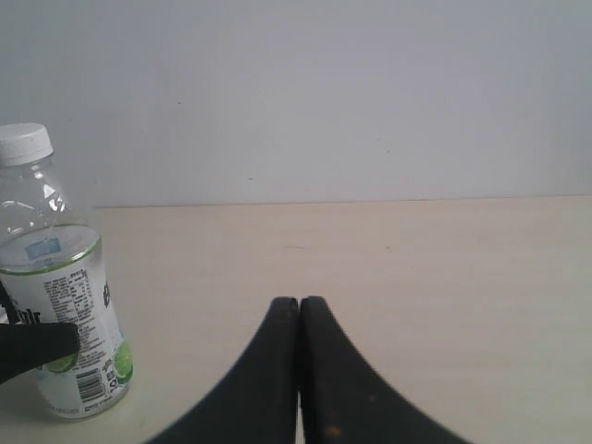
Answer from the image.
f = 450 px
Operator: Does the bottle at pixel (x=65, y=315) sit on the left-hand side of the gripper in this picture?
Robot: Yes
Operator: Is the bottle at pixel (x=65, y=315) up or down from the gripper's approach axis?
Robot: Down
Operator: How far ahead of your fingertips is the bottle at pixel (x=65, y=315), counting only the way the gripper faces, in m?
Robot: 0.180 m
